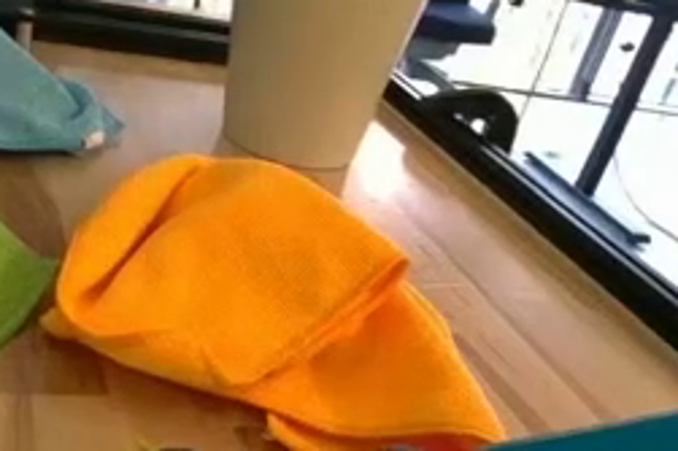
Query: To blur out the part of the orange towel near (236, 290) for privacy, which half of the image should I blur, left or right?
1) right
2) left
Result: 2
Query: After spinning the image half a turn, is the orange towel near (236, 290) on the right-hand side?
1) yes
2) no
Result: 1
